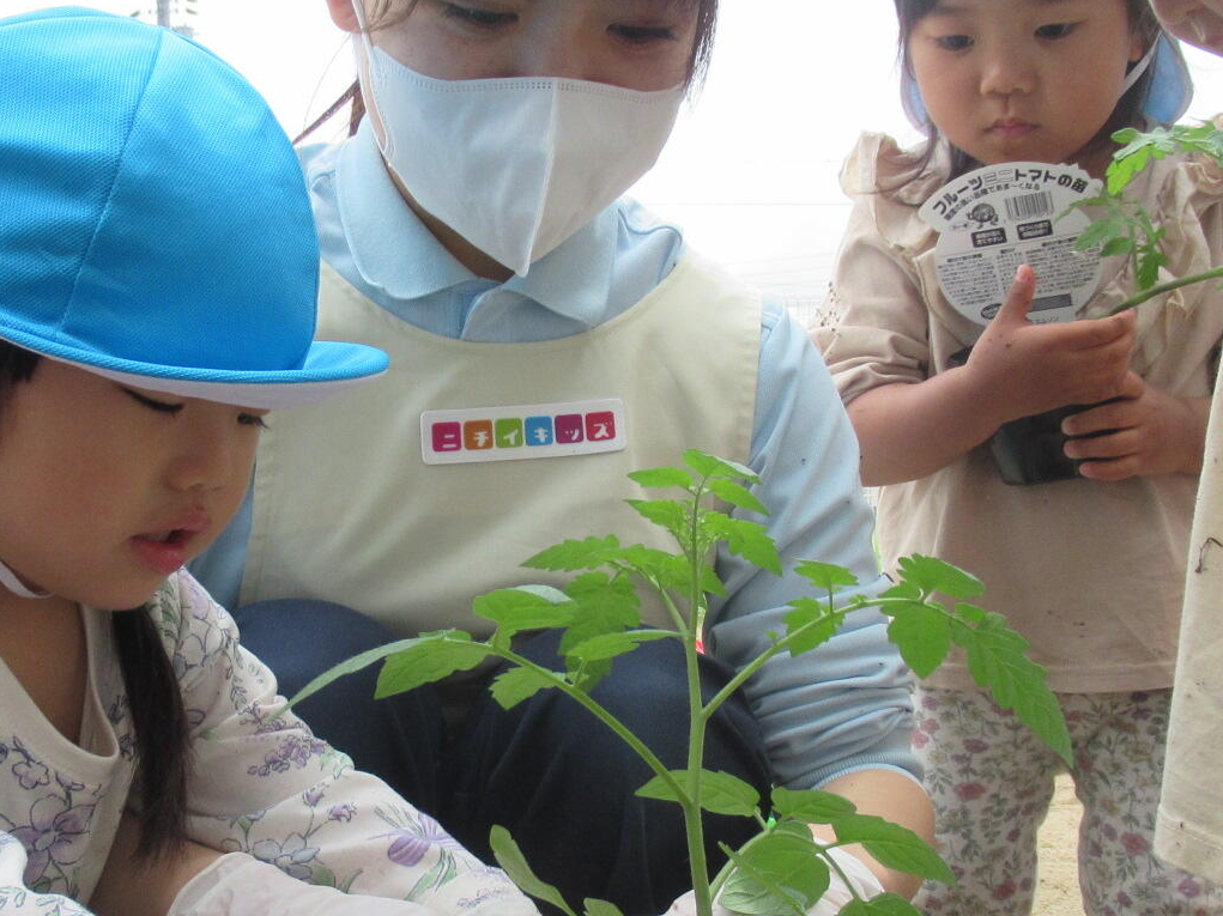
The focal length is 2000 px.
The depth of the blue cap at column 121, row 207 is seventy-seven centimetres.
